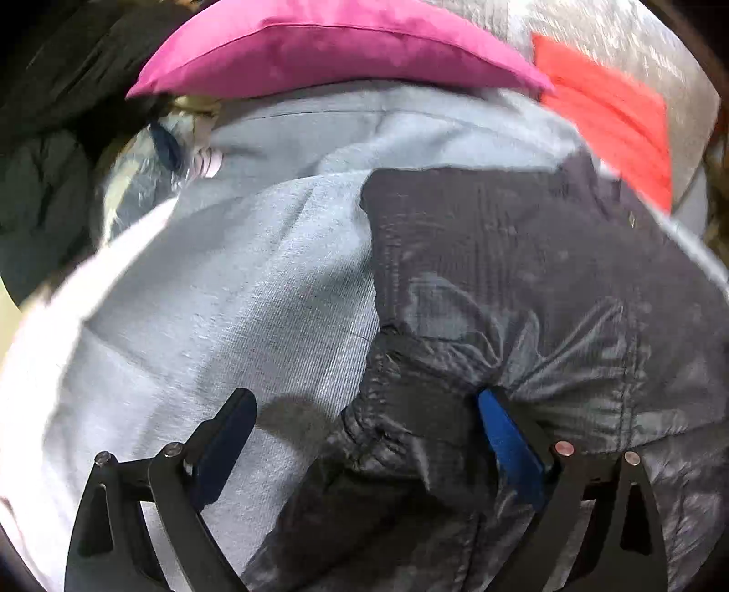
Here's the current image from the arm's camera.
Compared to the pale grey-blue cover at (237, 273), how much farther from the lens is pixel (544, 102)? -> 19.2 cm.
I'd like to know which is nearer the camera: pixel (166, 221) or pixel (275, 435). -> Pixel (275, 435).
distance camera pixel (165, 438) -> 10.6 cm.
